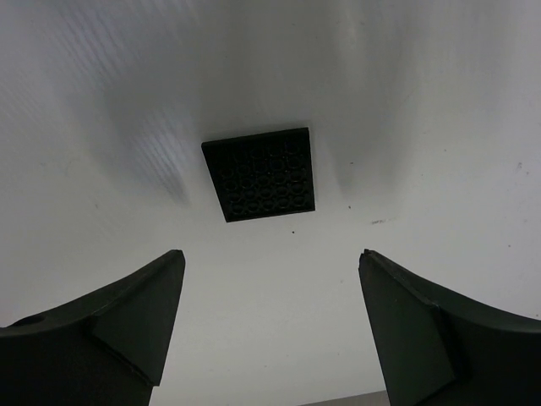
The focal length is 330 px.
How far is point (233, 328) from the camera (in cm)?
26.5
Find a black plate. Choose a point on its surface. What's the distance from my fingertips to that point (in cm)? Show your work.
Where the fingertips would meet: at (270, 255), depth ≈ 14.9 cm
Black plate: at (259, 173), depth ≈ 16.4 cm
Ahead = object depth − fingertip depth = 16.4 − 14.9 = 1.5 cm
Right of the fingertips ≈ -0.6 cm
Down from the fingertips ≈ -3.8 cm
Total distance = √(ahead² + right² + down²) = √(1.5² + (-0.6)² + (-3.8)²) = 4.1 cm
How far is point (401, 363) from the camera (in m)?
0.10
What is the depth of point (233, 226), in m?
0.19
